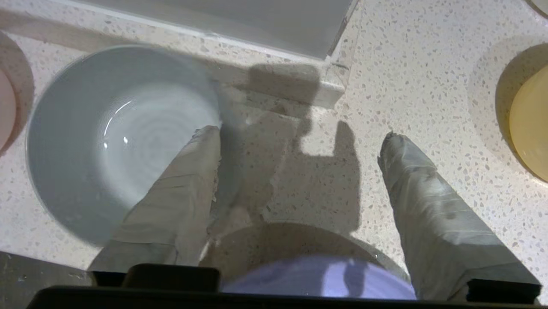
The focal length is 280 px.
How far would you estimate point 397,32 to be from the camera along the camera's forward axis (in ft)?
0.755

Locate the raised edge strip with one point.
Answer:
(278, 90)

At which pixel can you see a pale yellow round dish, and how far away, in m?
(531, 119), 0.205 m

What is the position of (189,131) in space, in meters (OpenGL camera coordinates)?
(-0.064, 0.017, -0.209)

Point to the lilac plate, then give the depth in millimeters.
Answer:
(316, 279), 196 millimeters

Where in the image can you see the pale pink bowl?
[4, 111]

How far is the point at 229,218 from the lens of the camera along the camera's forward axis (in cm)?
21.1

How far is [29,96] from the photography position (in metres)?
0.219

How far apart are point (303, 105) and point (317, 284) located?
133 millimetres

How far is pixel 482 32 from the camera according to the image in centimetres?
23.3

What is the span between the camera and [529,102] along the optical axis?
20.7 cm

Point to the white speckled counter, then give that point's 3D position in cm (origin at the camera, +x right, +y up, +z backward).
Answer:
(420, 65), at (12.0, 7.4, -22.7)

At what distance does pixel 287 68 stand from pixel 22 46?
220 mm

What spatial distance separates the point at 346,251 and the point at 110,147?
192 mm

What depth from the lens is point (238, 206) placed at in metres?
0.212

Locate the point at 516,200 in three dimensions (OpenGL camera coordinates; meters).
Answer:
(0.189, -0.036, -0.214)

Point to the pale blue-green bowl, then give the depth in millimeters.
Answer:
(107, 142), 202 millimeters

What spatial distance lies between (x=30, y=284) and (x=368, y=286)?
250 millimetres

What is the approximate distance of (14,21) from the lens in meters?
0.209

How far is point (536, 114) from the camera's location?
0.202 meters
